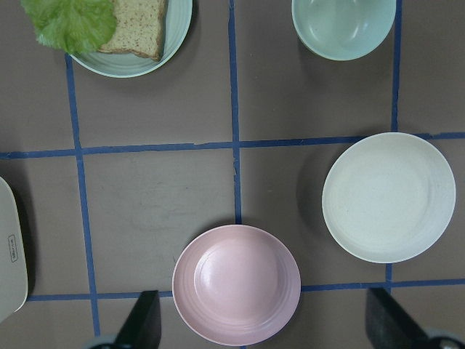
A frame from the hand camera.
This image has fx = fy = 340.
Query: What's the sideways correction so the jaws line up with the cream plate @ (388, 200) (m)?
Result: right 0.227 meters
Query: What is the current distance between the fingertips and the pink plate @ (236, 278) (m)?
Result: 0.405 meters
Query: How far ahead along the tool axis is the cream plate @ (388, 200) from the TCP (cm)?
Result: 36.3 centimeters
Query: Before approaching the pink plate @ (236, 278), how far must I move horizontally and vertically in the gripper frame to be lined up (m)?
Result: left 0.010 meters, down 0.151 meters
